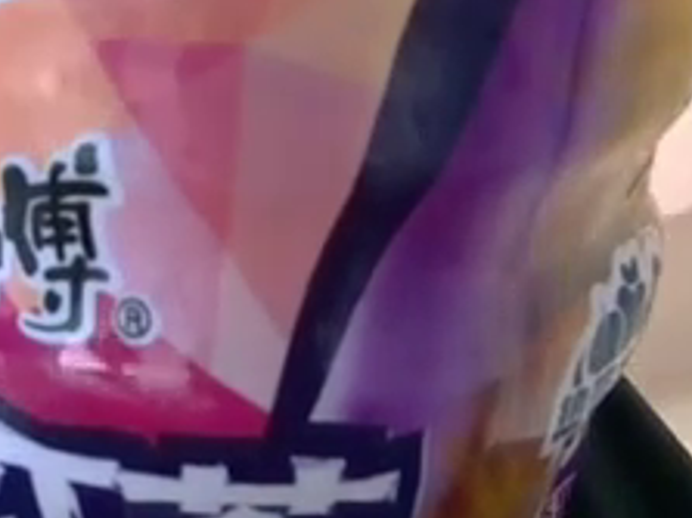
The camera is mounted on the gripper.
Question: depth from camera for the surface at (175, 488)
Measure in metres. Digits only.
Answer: 0.070

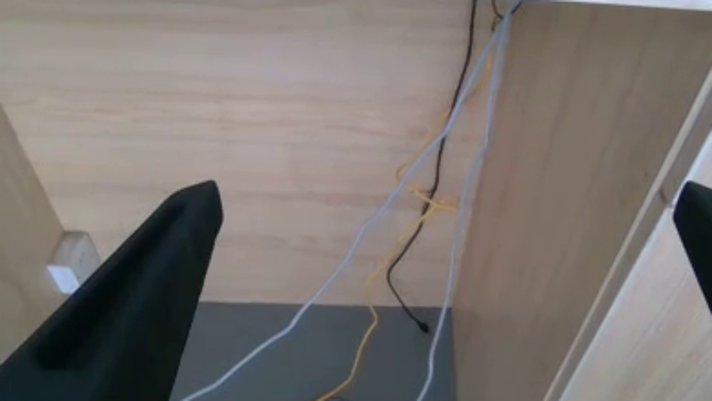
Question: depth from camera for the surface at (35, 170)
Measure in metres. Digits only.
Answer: 1.076

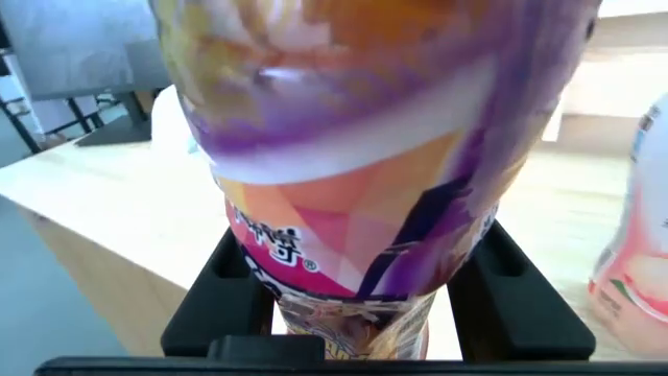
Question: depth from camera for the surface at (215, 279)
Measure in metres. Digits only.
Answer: 0.082

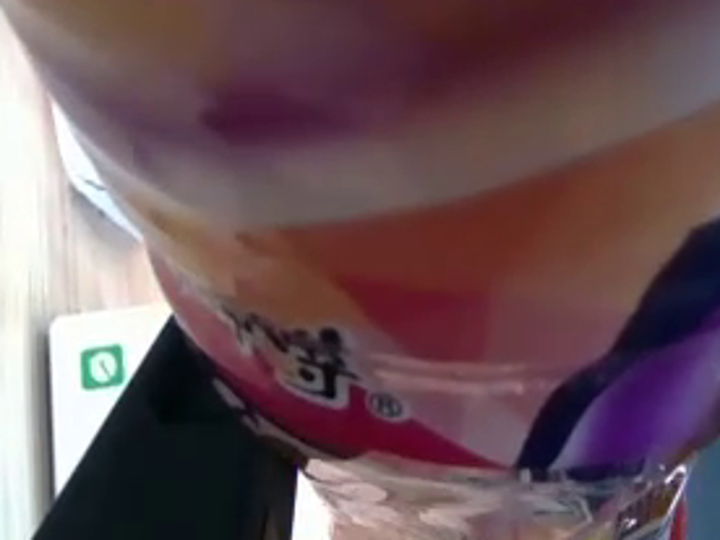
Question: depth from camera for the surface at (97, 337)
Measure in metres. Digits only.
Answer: 0.374

